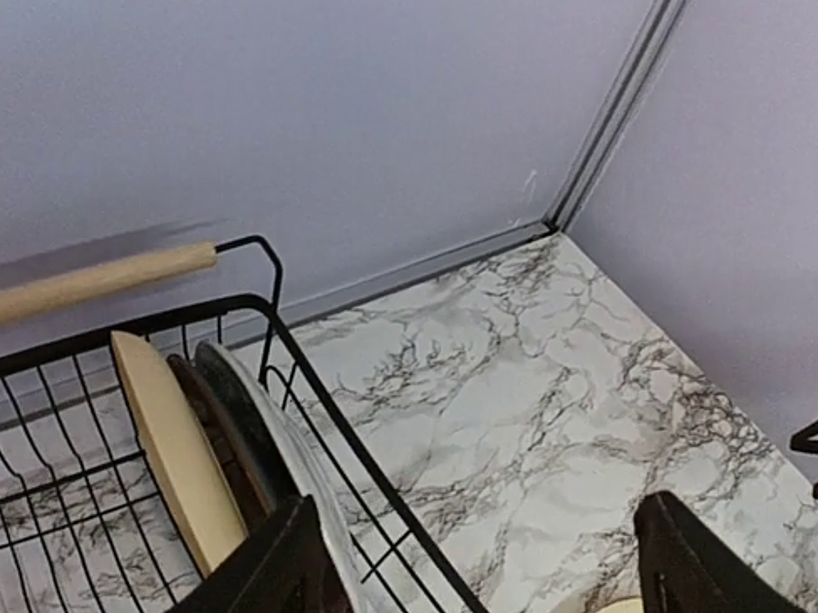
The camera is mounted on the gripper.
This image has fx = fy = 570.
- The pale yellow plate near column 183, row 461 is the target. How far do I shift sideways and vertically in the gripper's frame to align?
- left 13 cm; down 10 cm
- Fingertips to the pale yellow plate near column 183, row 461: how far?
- 19 cm
